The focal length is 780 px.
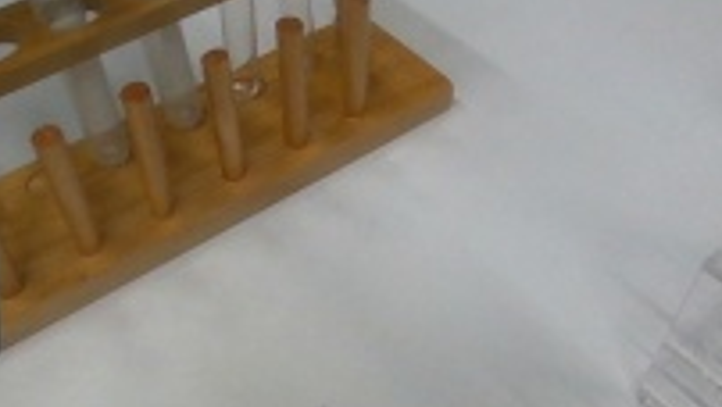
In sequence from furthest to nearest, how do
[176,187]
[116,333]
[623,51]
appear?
1. [623,51]
2. [176,187]
3. [116,333]

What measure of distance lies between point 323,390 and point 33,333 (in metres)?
0.105

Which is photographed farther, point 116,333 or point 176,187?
point 176,187

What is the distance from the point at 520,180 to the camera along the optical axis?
31.7 centimetres

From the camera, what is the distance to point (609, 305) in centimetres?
27.8

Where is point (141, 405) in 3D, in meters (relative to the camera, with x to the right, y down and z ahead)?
(-0.072, 0.066, 0.250)

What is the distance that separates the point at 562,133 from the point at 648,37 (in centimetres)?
8.3

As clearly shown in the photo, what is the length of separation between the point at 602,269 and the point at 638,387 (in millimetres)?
47

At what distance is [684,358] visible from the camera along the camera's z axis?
0.750 ft

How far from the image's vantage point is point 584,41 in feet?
1.240

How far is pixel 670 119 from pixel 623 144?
0.089 ft

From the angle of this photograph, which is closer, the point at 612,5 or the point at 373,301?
the point at 373,301

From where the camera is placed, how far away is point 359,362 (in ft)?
0.860

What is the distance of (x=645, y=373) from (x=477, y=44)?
182mm

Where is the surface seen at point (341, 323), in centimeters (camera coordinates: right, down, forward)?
(-0.7, 4.1, 27.3)

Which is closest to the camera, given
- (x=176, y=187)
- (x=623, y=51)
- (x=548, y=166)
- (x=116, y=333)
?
(x=116, y=333)

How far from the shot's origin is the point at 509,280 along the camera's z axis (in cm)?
28.6

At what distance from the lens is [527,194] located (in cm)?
31.2

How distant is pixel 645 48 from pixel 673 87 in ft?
0.093

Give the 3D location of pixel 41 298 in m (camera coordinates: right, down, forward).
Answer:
(-0.110, 0.033, 0.260)

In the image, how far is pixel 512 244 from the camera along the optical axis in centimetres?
29.6

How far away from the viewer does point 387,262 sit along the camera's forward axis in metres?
0.290

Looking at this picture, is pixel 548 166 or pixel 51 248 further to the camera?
pixel 548 166
